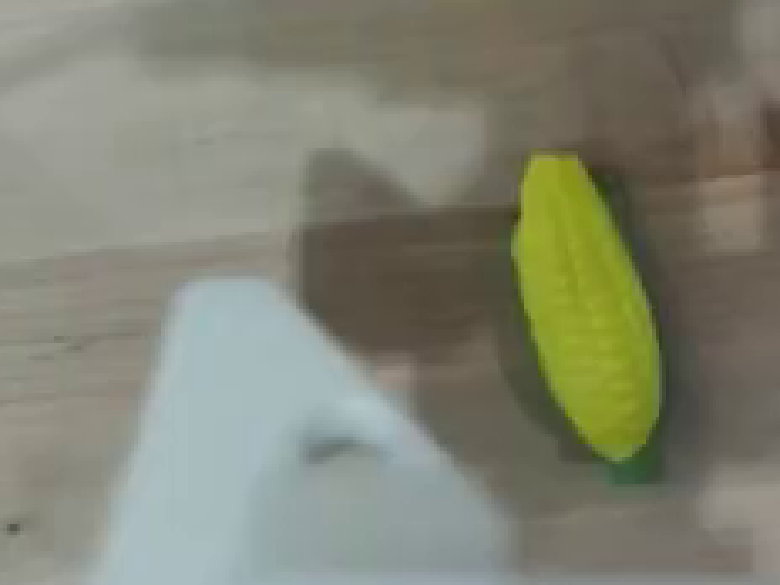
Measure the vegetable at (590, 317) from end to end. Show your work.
Actual size ≈ 9.3 cm
Opposite edges: (549, 152), (630, 478)
Apparent size = sqrt((630 - 549)^2 + (478 - 152)^2) = 336 px
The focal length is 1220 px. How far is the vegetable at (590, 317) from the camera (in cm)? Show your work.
Distance from the camera = focal length * actual size / apparent size = 1220 * 9.3 / 336 = 33.8 cm
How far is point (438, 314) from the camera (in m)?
0.36
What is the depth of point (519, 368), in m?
0.36
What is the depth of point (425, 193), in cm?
35.5
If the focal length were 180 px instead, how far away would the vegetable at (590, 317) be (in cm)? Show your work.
Distance from the camera = focal length * actual size / apparent size = 180 * 9.3 / 336 = 5.0 cm
